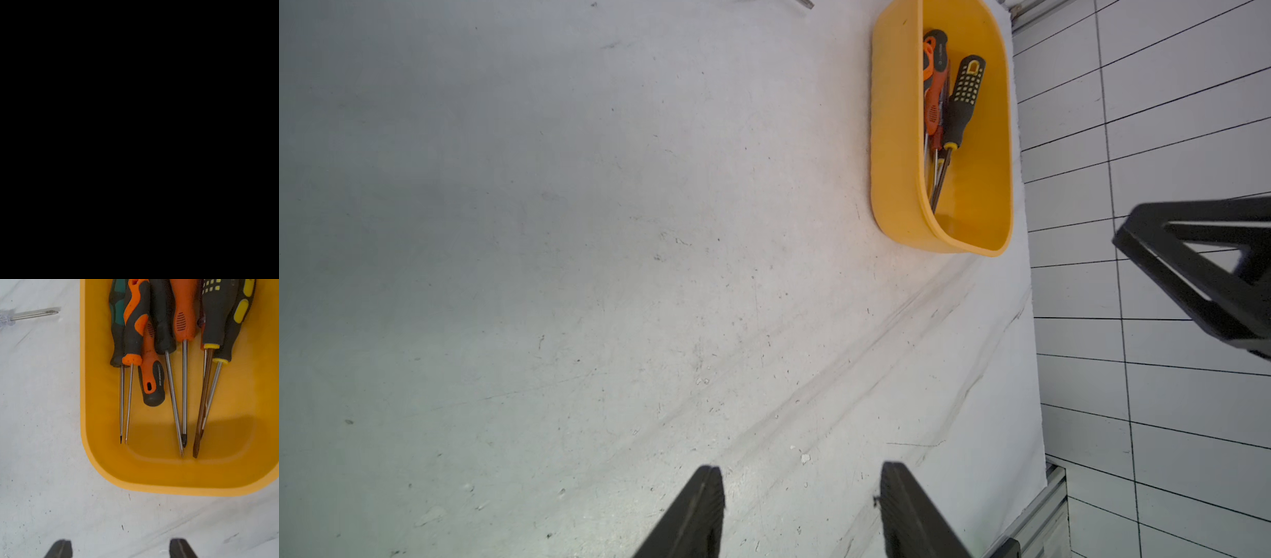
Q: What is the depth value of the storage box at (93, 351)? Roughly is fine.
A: 23 cm
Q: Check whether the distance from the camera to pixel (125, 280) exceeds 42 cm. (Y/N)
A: N
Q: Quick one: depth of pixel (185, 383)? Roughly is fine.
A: 25 cm
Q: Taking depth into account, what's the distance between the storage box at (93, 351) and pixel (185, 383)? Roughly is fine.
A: 10 cm
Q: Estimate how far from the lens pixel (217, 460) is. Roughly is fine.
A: 24 cm
